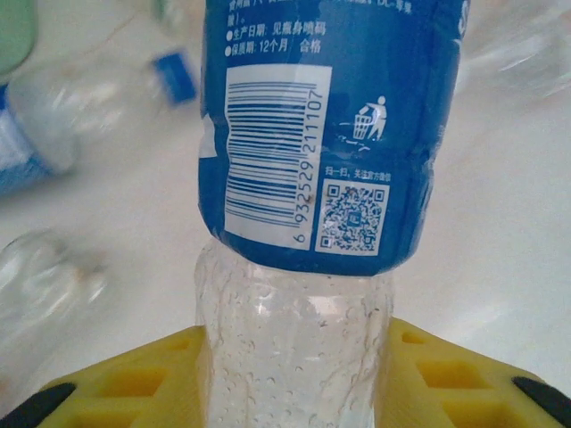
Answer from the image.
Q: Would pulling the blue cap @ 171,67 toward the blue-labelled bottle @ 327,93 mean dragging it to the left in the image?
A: No
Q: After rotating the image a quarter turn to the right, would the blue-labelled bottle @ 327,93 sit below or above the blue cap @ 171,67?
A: Below
